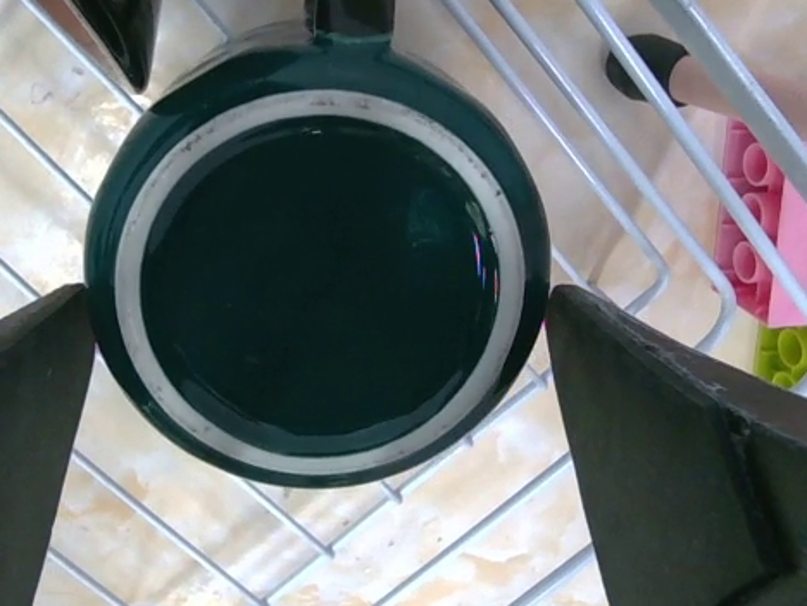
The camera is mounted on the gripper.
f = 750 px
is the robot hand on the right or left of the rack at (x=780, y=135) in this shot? left
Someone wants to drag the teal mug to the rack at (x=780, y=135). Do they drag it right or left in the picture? right
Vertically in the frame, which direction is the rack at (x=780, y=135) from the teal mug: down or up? up
